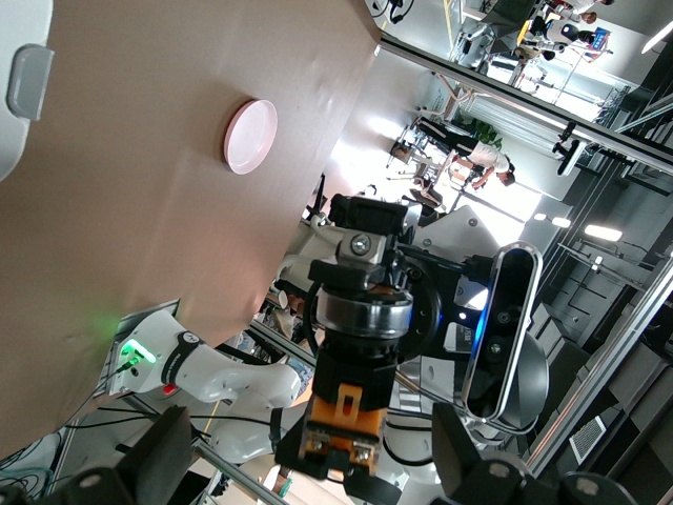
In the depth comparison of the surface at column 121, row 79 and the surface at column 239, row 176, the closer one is the surface at column 121, row 79.
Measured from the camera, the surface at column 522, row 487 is 99 mm away.
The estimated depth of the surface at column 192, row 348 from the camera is 942 mm.
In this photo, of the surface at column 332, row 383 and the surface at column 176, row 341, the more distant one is the surface at column 176, row 341.
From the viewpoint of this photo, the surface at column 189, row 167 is 832 mm away.
